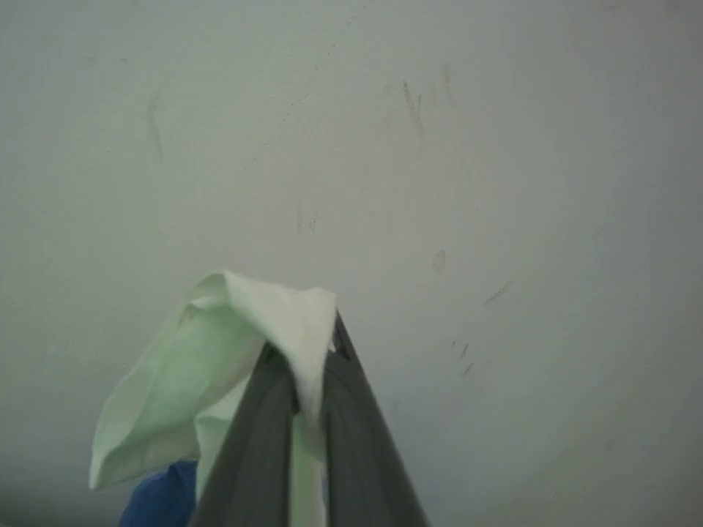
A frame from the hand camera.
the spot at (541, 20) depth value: 212 millimetres
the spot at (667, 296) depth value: 312 millimetres
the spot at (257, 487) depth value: 55 millimetres
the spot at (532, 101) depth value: 229 millimetres
